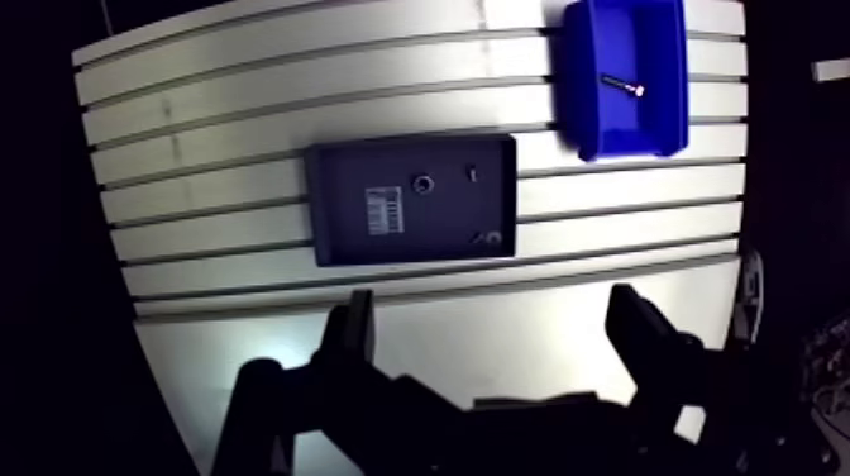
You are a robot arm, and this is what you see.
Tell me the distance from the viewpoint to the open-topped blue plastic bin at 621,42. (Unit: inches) 17.6
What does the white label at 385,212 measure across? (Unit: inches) 1.5
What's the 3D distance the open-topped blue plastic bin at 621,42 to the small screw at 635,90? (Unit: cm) 5.4
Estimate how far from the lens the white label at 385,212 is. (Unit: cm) 51.0
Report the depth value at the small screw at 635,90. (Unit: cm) 45.2
